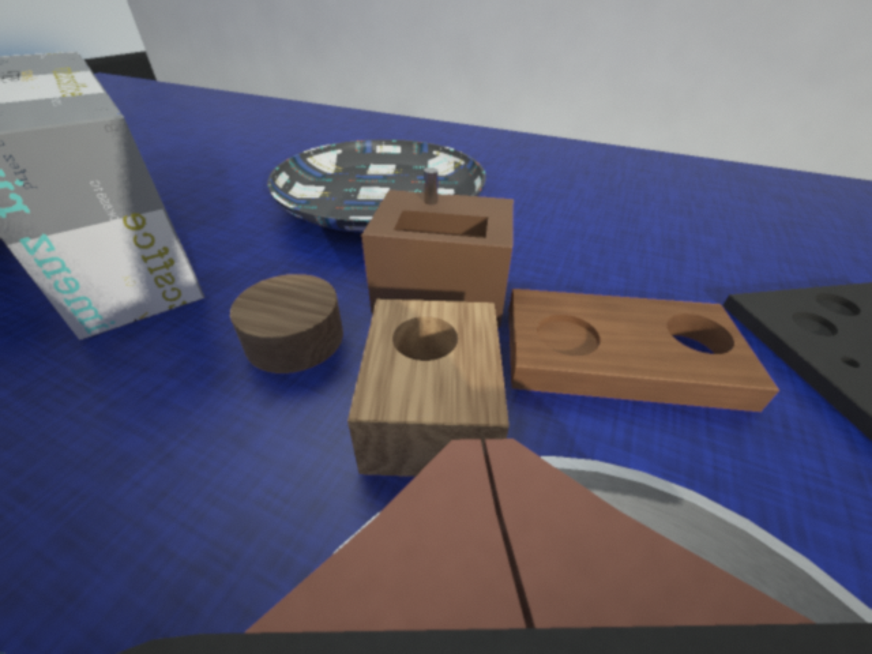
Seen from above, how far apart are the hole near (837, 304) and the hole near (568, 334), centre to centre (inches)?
6 inches.
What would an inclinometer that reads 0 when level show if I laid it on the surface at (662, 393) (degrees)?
90 deg.
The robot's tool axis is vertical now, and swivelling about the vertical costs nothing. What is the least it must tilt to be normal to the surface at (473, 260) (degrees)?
90 deg.
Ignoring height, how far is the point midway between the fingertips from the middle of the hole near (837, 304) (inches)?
9 inches.
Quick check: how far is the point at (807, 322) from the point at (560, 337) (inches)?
5 inches.
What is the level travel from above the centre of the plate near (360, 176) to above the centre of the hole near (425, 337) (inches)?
8 inches.
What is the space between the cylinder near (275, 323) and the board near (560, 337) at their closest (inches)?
3 inches.
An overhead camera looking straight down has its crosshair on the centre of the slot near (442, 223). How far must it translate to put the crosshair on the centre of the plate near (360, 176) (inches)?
6 inches.
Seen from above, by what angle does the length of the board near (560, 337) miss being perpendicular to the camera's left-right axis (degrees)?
84 deg.
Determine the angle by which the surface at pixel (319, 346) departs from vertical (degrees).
0 deg.
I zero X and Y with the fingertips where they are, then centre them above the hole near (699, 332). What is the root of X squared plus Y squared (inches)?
6 inches.
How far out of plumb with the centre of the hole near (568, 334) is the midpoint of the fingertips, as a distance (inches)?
4 inches.
